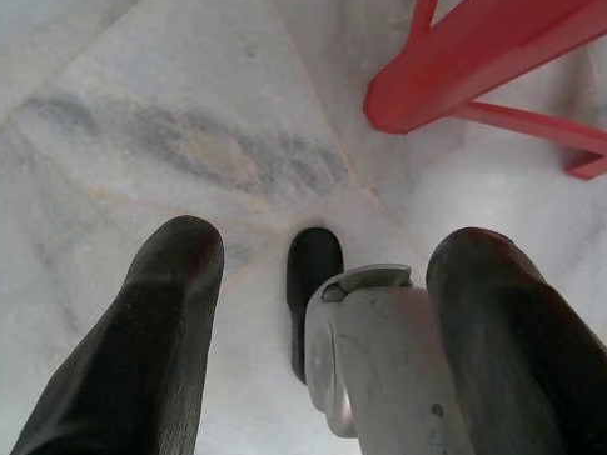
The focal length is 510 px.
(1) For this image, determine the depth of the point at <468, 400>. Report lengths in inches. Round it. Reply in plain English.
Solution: The point at <468, 400> sits 3 inches from the camera.
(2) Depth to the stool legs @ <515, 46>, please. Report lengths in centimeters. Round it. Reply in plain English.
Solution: The stool legs @ <515, 46> appears at a camera distance of 39 centimeters.
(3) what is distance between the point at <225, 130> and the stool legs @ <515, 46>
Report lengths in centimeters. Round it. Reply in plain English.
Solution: The straight-line distance between the point at <225, 130> and the stool legs @ <515, 46> is 35 centimeters.
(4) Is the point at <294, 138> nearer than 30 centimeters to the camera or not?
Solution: no
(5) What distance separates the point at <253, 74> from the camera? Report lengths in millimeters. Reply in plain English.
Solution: The camera sees the point at <253, 74> at a depth of 629 millimeters.
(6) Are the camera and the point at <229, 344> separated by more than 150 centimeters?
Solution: no
